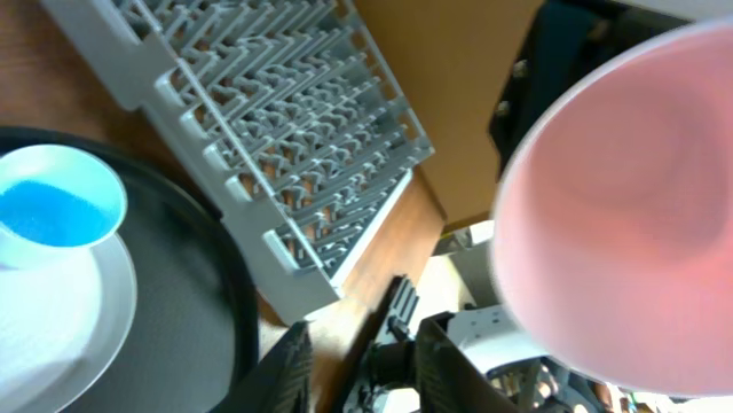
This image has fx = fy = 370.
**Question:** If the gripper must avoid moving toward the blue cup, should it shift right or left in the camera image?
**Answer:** right

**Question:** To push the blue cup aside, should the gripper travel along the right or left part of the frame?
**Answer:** left

